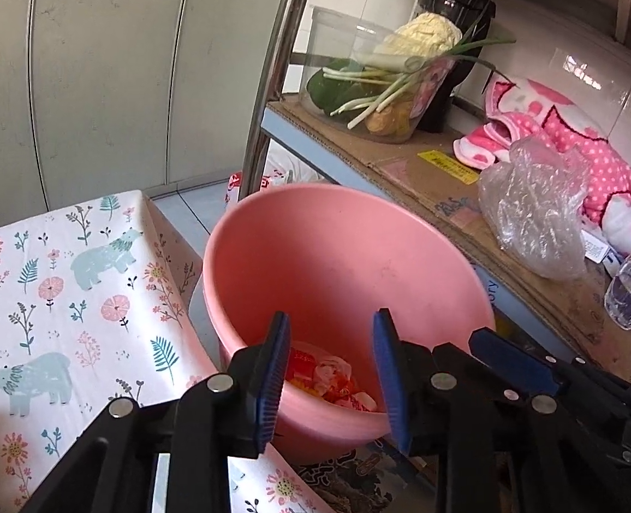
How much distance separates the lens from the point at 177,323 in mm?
205

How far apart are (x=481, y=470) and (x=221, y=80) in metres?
1.030

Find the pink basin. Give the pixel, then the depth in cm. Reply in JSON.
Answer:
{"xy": [281, 258], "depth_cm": 32.3}

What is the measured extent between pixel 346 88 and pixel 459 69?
0.213 metres

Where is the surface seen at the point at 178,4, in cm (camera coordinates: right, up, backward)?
(-35.4, 61.4, -60.9)

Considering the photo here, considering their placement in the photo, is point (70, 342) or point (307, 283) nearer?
point (70, 342)

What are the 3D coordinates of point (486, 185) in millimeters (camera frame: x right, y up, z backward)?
(181, 74, -319)

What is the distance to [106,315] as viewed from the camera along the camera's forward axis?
0.655 ft

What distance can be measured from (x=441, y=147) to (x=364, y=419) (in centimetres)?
48.1

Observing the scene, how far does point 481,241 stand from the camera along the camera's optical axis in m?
0.314

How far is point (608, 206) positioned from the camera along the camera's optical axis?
0.375m

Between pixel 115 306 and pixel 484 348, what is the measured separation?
0.239 meters

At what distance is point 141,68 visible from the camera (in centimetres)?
67.2

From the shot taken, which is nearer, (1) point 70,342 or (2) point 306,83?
(1) point 70,342

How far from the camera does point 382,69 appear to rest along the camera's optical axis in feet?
1.216

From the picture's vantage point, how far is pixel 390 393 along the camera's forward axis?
0.086 meters

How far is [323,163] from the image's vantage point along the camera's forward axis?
430 millimetres

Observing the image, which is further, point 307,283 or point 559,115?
point 559,115
